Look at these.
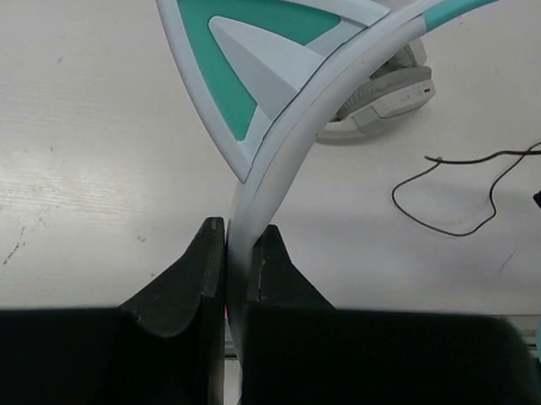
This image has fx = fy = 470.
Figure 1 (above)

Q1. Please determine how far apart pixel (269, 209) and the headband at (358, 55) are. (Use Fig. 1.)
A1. 0.045 m

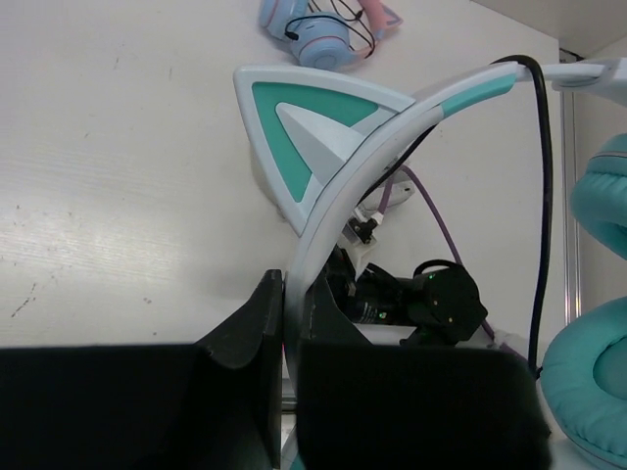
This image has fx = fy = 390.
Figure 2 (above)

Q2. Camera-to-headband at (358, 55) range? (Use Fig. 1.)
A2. 0.107 m

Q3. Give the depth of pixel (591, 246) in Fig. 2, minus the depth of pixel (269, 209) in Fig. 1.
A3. 0.640 m

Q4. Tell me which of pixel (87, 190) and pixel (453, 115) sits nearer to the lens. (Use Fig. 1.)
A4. pixel (87, 190)

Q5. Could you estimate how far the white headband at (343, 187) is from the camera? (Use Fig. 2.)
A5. 0.113 m

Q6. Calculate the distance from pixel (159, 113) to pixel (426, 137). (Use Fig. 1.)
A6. 0.344 m

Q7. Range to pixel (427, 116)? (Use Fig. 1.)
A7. 0.619 m

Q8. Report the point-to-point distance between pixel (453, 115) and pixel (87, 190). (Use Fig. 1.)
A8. 0.476 m

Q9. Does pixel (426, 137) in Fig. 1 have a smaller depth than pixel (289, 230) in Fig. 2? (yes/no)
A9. no

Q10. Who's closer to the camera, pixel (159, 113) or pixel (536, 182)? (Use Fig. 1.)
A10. pixel (159, 113)

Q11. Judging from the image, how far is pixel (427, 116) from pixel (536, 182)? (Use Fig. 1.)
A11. 0.195 m

